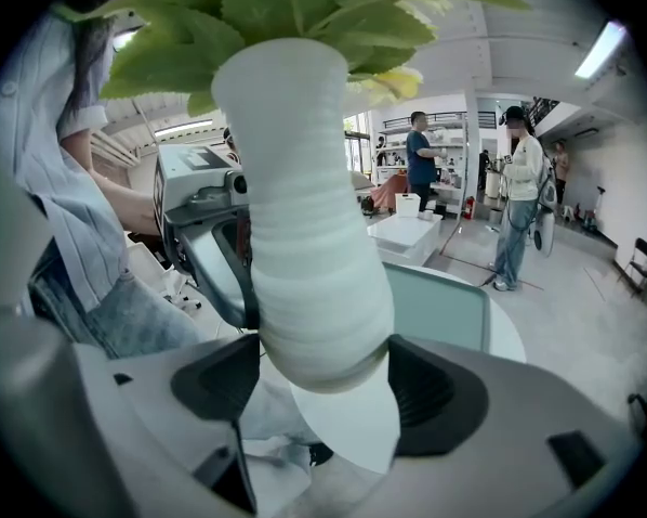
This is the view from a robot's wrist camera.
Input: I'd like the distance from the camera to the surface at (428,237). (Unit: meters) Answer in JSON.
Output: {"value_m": 1.36}
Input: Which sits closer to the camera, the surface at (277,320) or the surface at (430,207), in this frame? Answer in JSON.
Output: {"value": "surface at (277,320)"}
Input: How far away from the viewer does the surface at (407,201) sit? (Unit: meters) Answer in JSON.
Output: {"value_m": 1.56}
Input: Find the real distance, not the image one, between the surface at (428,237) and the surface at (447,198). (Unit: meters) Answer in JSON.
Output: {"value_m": 2.17}
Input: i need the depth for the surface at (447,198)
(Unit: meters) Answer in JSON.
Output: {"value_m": 2.65}
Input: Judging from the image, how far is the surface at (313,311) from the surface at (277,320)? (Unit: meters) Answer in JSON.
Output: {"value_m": 0.02}
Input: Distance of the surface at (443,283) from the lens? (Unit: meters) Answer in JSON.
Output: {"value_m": 0.39}
